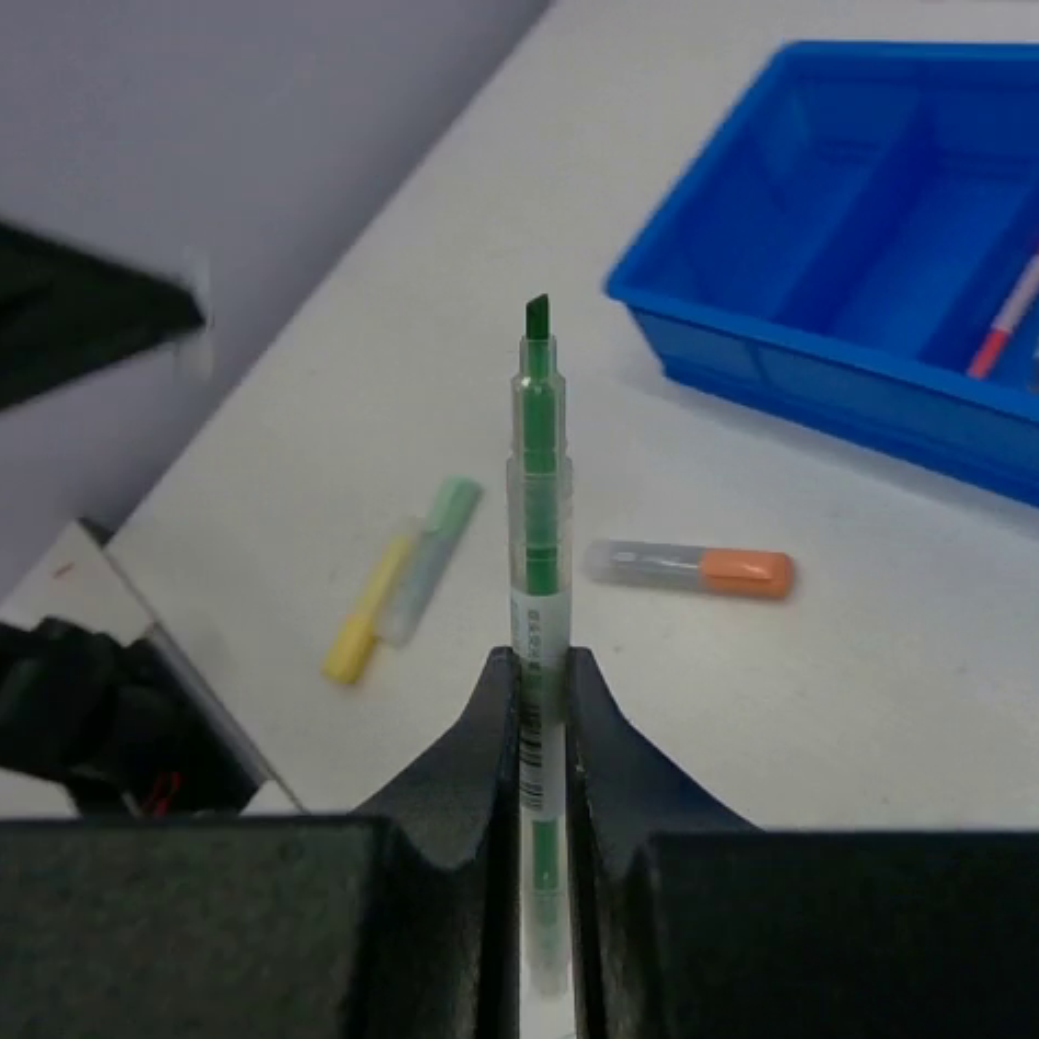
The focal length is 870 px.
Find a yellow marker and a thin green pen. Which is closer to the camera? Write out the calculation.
Yellow marker: at (347, 658), depth ≈ 53.5 cm
Thin green pen: at (535, 472), depth ≈ 13.3 cm
Depths: 13.3 < 53.5
Closer to the camera: thin green pen
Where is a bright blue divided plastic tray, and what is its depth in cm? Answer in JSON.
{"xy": [818, 279], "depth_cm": 46.6}
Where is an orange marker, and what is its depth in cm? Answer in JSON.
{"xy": [726, 571], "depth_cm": 43.9}
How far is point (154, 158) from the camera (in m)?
0.691
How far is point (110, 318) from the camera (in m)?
0.215
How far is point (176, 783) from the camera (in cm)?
55.4
